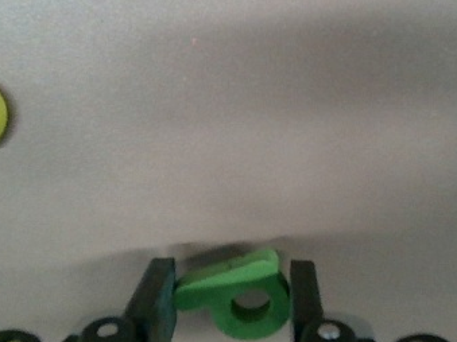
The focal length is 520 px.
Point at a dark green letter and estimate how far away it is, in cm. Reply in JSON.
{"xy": [233, 295], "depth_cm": 15.3}
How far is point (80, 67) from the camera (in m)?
0.156
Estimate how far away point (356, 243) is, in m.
0.168
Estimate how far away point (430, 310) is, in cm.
17.3
